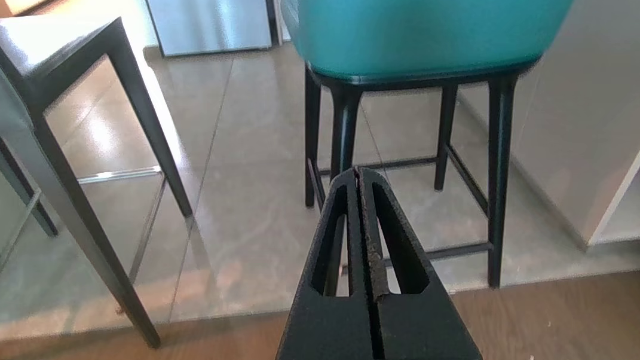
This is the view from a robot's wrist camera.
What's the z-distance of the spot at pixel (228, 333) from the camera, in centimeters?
~82.8 centimeters

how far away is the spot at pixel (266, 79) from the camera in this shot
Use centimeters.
~188.3 centimeters

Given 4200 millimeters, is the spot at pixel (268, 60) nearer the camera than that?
Yes

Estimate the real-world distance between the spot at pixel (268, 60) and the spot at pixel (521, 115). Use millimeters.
~1393 millimeters

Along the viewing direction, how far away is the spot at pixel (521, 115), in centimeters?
~106.2 centimeters

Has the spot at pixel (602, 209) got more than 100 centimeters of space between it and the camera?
No

